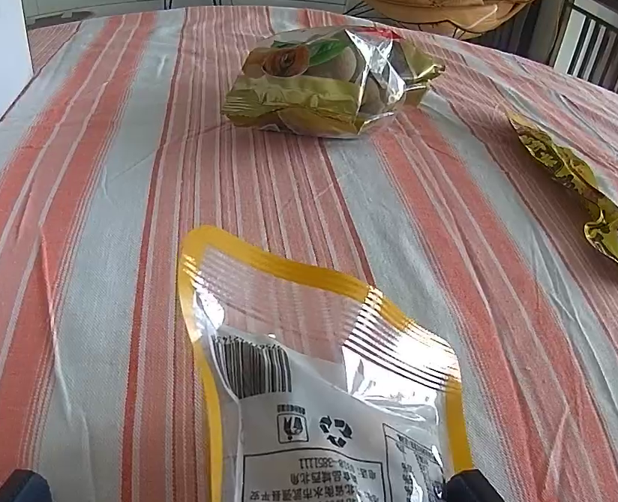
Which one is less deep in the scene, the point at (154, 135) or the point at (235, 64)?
The point at (154, 135).
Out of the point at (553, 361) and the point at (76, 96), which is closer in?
The point at (553, 361).
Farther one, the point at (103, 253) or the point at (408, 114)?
The point at (408, 114).
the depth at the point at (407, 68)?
Roughly 9.8 inches.
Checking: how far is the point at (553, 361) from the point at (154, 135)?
Roughly 8.4 inches.
